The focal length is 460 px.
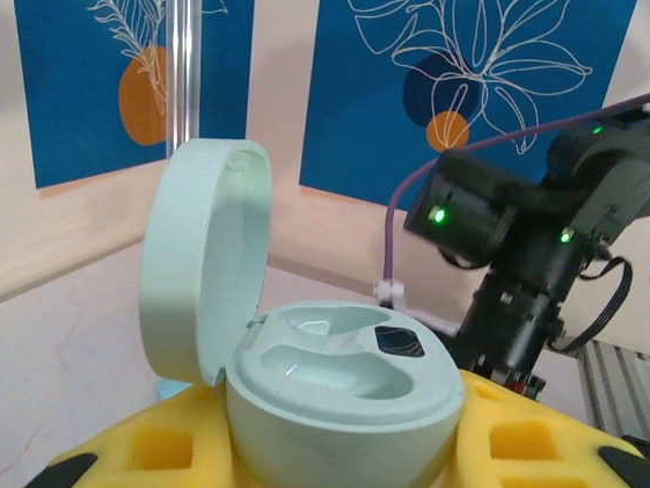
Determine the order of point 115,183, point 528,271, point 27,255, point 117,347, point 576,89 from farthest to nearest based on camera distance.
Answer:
point 115,183 > point 27,255 > point 576,89 > point 117,347 > point 528,271

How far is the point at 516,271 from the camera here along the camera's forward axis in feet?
1.00

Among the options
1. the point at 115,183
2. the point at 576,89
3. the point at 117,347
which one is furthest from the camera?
the point at 115,183

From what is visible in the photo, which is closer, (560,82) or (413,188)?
(560,82)

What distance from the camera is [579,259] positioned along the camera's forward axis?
302 mm

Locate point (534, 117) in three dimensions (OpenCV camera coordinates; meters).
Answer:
(0.288, -0.173, 0.609)

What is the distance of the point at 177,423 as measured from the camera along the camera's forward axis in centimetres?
7.1

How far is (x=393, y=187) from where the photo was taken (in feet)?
2.36

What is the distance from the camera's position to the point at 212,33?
2.482ft

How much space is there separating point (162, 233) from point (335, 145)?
2.272ft

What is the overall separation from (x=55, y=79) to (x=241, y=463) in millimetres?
670

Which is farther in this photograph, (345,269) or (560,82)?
(345,269)

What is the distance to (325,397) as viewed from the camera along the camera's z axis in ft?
0.21

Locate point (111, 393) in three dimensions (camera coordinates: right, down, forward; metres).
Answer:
(-0.214, 0.150, 0.466)

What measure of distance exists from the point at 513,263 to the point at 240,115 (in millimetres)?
599

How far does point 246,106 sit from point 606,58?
0.54 m

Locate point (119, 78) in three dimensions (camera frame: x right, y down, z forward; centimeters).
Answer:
(-31.0, -25.1, 68.9)

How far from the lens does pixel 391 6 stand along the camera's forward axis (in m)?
0.64

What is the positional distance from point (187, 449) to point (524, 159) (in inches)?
25.81

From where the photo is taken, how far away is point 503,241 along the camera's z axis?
1.036ft

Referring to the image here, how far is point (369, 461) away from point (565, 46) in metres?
0.66

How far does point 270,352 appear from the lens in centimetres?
7.5

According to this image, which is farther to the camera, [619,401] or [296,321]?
[619,401]
